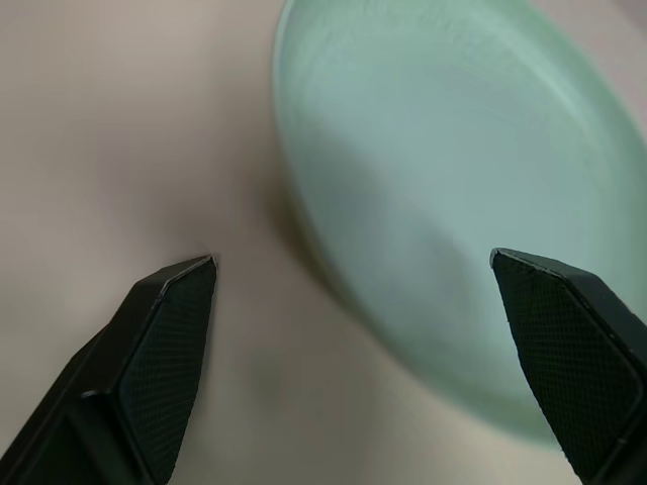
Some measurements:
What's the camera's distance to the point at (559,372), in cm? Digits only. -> 7
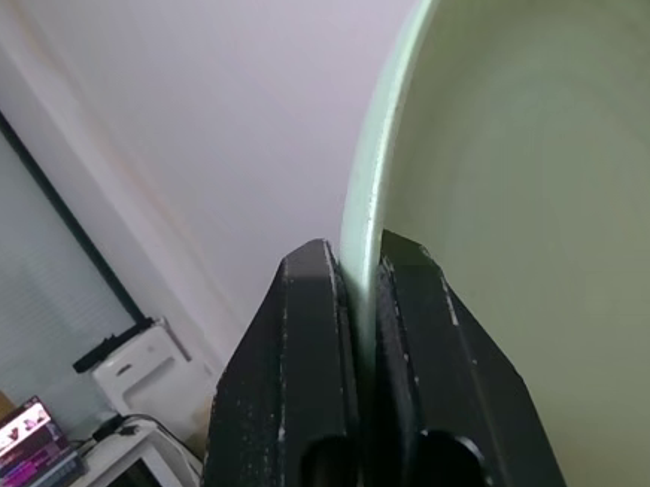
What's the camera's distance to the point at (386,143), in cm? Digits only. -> 8
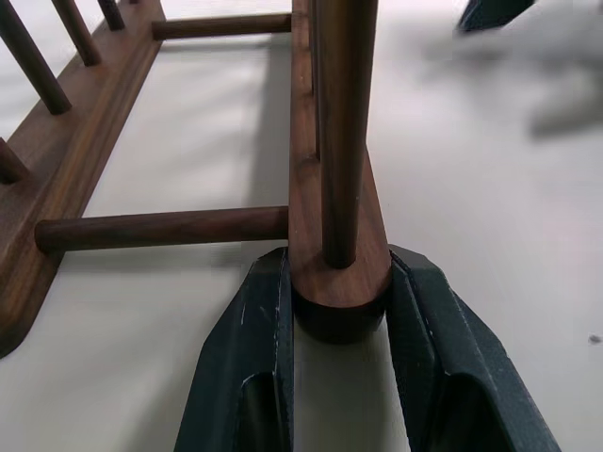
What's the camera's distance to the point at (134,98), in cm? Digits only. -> 18
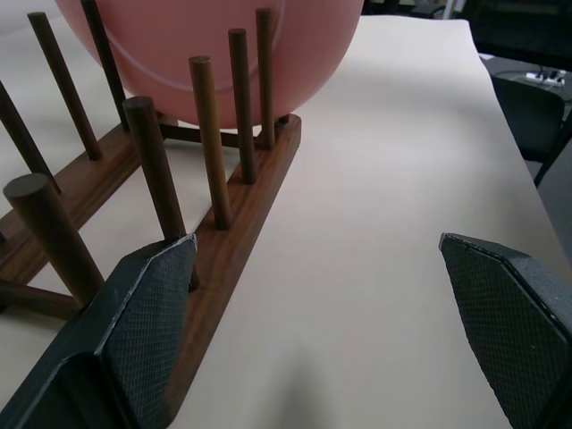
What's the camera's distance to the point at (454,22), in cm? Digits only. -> 54
